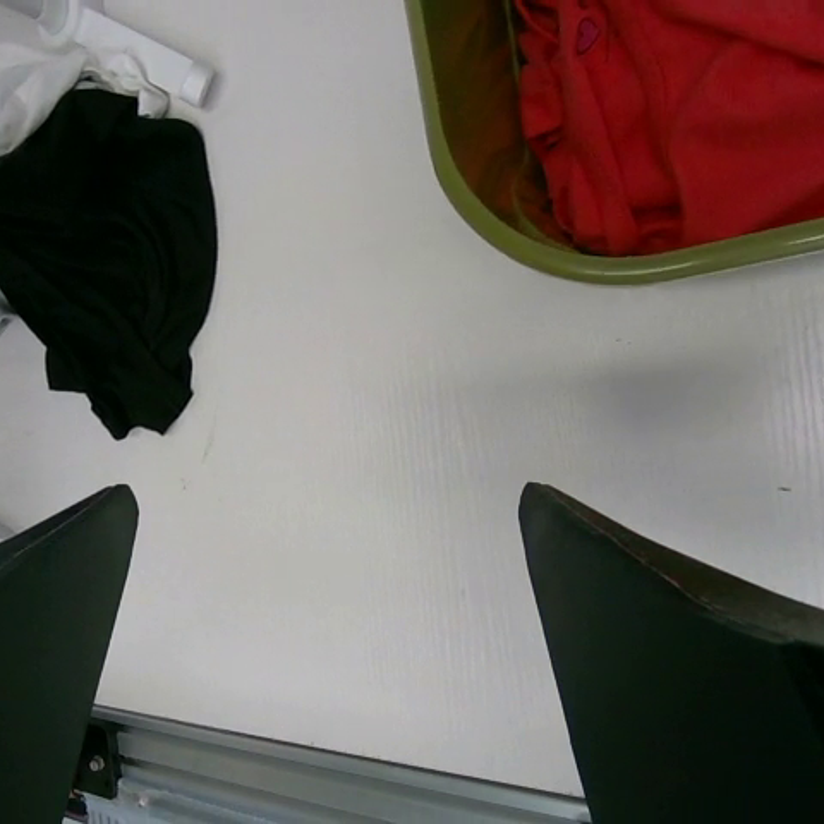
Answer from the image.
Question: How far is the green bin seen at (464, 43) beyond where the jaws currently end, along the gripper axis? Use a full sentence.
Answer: The approach-axis offset between the TCP and the green bin seen at (464, 43) is 0.215 metres.

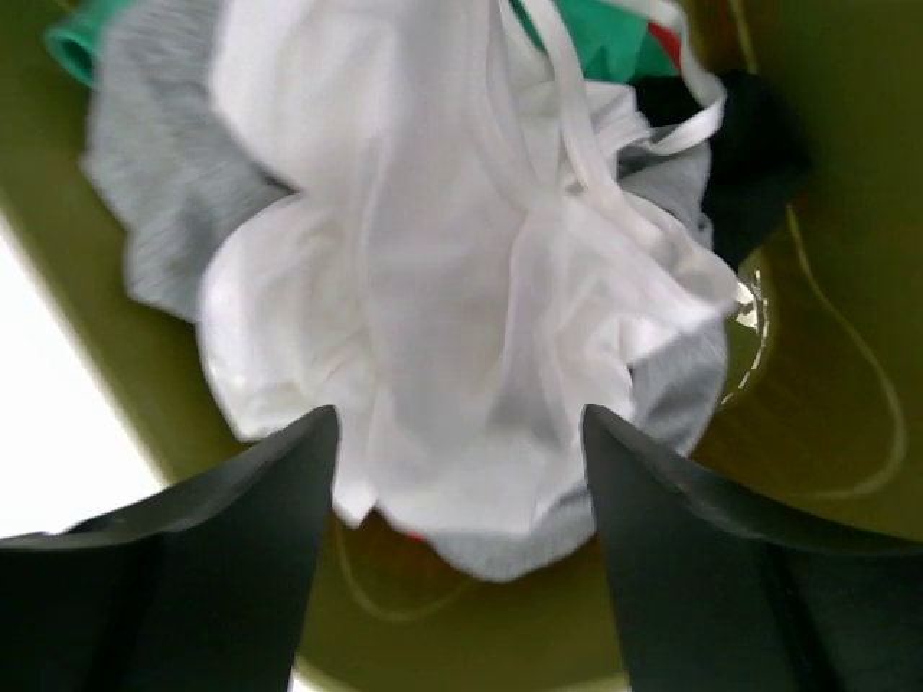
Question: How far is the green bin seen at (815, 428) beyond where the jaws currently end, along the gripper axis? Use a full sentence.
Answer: The approach-axis offset between the TCP and the green bin seen at (815, 428) is 0.049 metres.

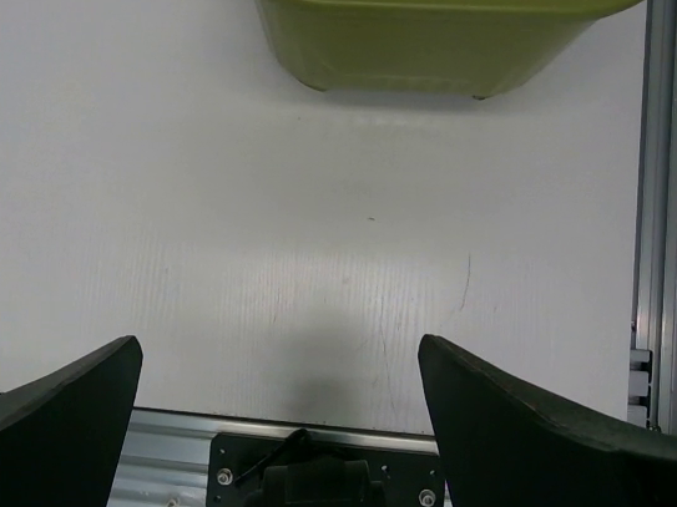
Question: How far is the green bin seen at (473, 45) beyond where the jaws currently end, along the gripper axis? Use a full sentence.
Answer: The approach-axis offset between the TCP and the green bin seen at (473, 45) is 0.249 metres.

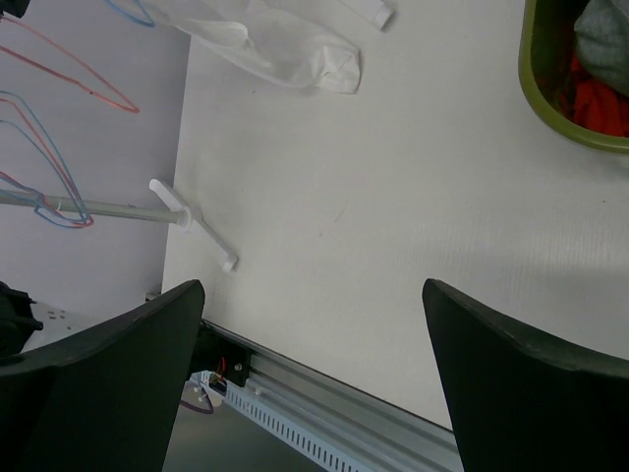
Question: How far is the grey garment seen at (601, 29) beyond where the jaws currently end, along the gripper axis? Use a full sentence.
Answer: The approach-axis offset between the TCP and the grey garment seen at (601, 29) is 0.194 metres.

